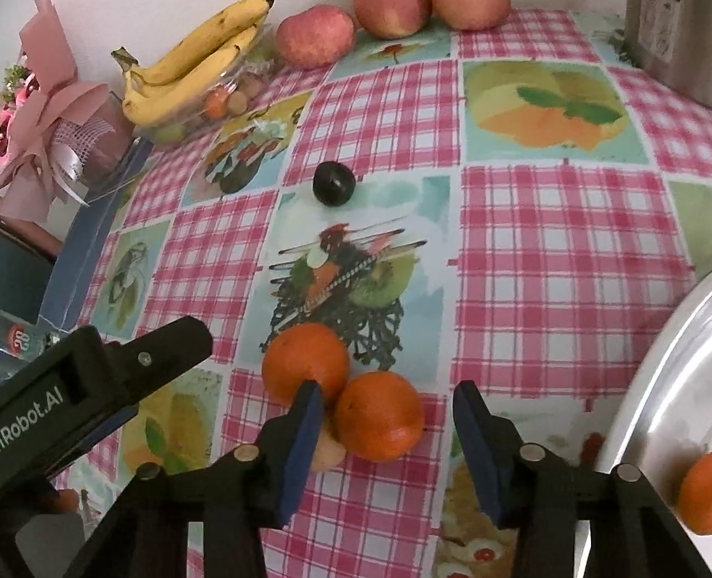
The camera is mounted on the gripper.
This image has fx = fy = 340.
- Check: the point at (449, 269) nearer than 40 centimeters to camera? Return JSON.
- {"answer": true}
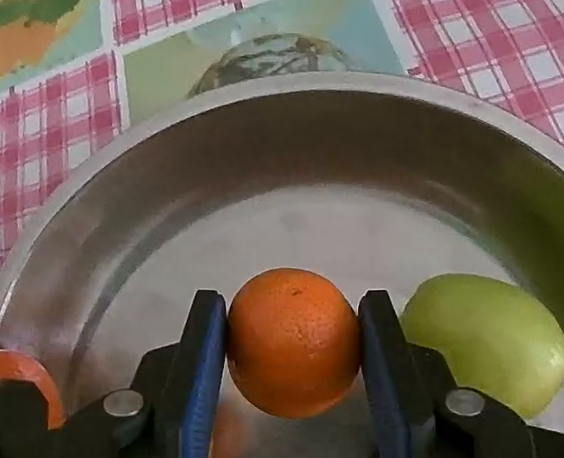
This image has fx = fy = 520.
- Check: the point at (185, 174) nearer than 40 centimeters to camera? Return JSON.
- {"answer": true}
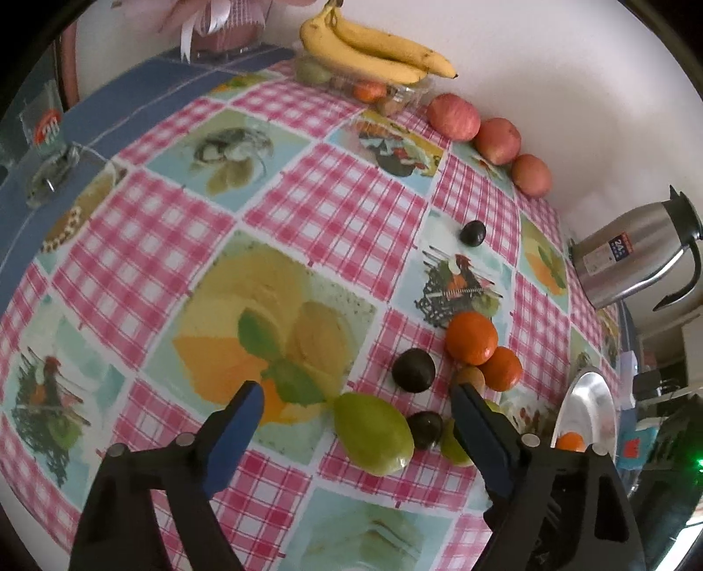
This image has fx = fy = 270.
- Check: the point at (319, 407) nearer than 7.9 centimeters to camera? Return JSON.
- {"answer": false}
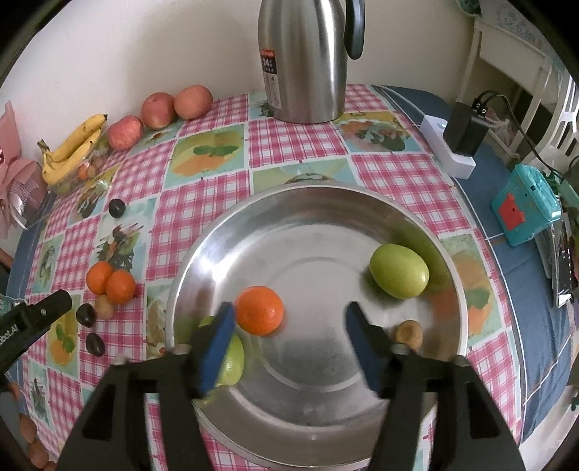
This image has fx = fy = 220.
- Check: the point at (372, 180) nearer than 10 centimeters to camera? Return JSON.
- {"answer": false}
